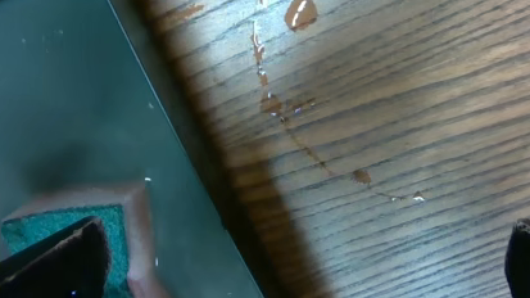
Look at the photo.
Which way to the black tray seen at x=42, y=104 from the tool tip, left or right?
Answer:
Left
